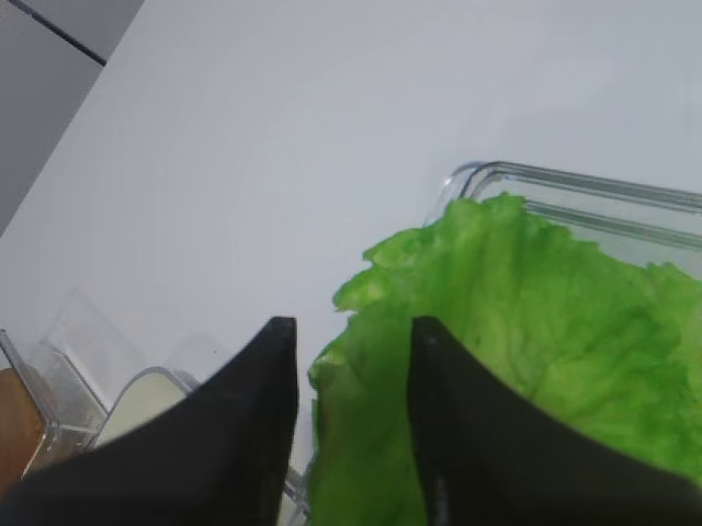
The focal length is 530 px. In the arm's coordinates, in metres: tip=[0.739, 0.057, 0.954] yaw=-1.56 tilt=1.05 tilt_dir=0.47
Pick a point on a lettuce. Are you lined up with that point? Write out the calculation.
Lettuce: pixel (528, 361)
Spot straight below the gripper: (375, 365)
Error right in the image: about 0.021 m
Error up in the image: about 0.009 m
Image right, in the arm's axes = (cos(yaw), sin(yaw)) = (cos(-1.56), sin(-1.56)) = (0.011, -1.000)
Image up, in the arm's axes = (-sin(yaw), cos(yaw)) = (1.000, 0.011)
Move = error right * image right + error up * image up = 0.021 * (0.011, -1.000) + 0.009 * (1.000, 0.011) = (0.009, -0.021) m
Goal = tip + move = (0.739, 0.057) + (0.009, -0.021) = (0.748, 0.036) m
Distance to move = sqrt(0.009^2 + (-0.021)^2) = 0.023 m
Lined up (within 0.02 m)? 0.023 >= 0.02, so no
